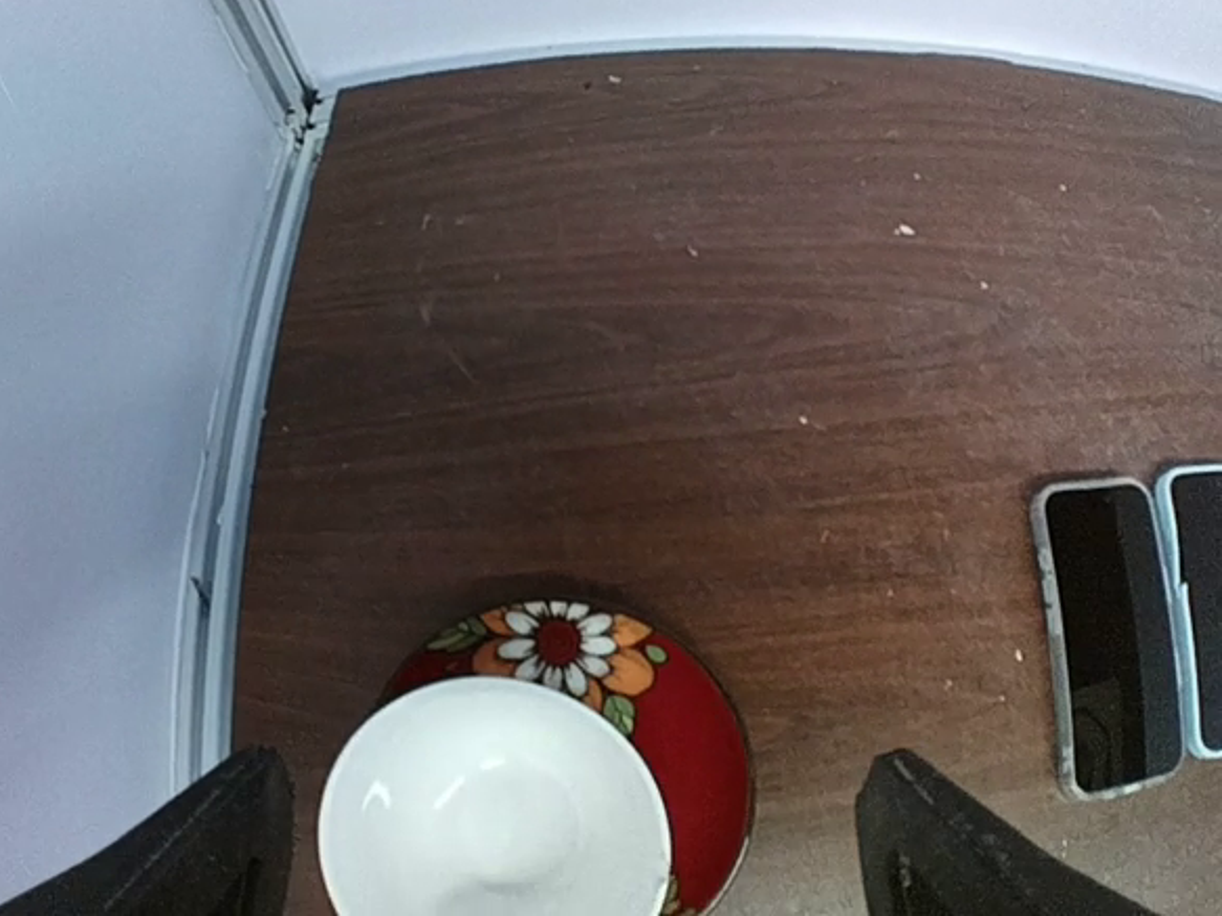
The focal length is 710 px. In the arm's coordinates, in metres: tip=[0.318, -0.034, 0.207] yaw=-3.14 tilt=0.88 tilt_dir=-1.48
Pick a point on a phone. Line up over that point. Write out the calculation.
Phone: at (1099, 554)
Spot straight below the gripper: (616, 772)
Error right in the image ≈ 0.231 m
Error up in the image ≈ 0.075 m
Image right, in the arm's axes = (cos(yaw), sin(yaw)) = (cos(-3.14), sin(-3.14)) = (-1.000, -0.002)
Image up, in the arm's axes = (-sin(yaw), cos(yaw)) = (0.002, -1.000)
Move = error right × image right + error up × image up = 0.231 × (-1.000, -0.002) + 0.075 × (0.002, -1.000) = (-0.231, -0.075) m
Target = tip + move = (0.318, -0.034) + (-0.231, -0.075) = (0.087, -0.109) m
Length of the move = √((-0.231)² + (-0.075)²) = 0.243 m
Already lined up (within 0.02 m)? 0.243 ≥ 0.02, so no
